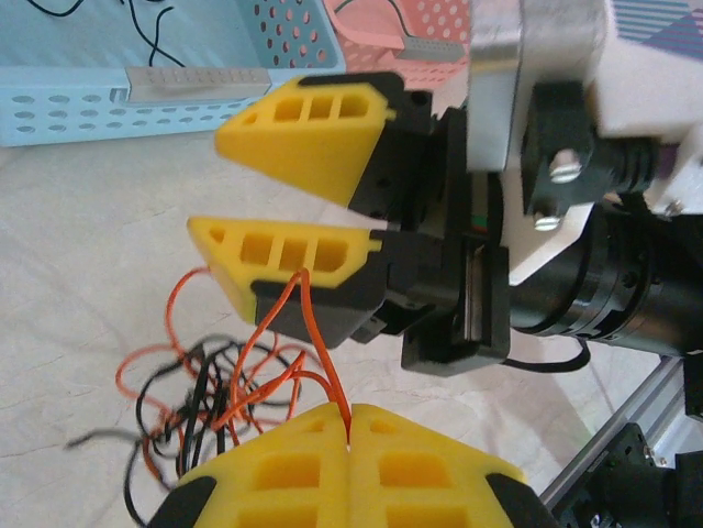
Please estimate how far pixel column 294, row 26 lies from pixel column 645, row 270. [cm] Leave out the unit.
27.8
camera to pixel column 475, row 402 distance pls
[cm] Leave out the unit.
38.7
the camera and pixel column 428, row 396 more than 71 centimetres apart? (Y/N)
N
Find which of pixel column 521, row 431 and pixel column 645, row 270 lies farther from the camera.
pixel column 521, row 431
